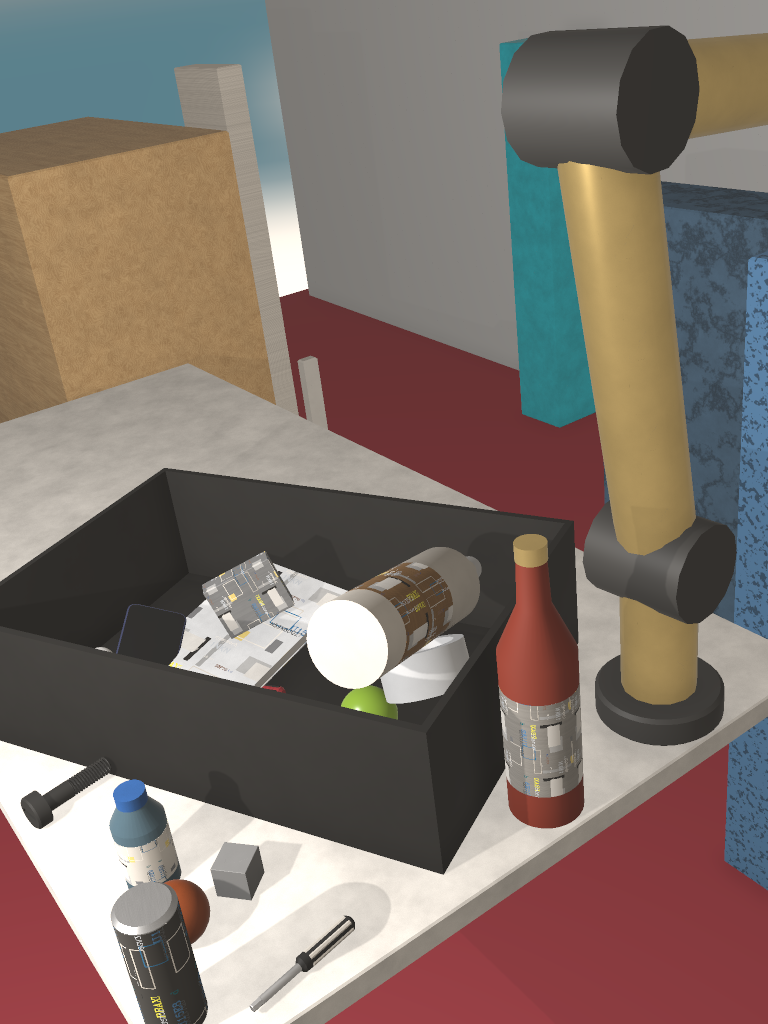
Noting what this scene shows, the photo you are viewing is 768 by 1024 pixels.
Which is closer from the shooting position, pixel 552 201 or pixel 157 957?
pixel 157 957

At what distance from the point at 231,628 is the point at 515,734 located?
440 mm

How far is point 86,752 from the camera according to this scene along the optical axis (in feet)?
3.951

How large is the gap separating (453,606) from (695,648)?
10.14 inches

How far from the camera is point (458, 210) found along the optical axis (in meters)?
4.661

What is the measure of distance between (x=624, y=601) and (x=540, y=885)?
121.3 centimetres

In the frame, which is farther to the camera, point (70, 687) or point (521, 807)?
point (70, 687)

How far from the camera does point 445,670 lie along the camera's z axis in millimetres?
1114

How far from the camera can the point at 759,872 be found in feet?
6.756

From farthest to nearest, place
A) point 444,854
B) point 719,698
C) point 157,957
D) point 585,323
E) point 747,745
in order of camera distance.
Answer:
point 747,745 > point 719,698 > point 444,854 > point 585,323 > point 157,957

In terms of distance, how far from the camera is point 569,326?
3.948 metres

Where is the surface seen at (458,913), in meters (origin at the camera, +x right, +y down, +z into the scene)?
(0.068, 0.367, 0.982)

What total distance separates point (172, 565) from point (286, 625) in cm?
28.5

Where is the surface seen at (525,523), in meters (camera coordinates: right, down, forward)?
(0.167, 0.014, 1.265)

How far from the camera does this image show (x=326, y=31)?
5058 mm

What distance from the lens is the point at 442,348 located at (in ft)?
16.601

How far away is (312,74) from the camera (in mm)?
5295
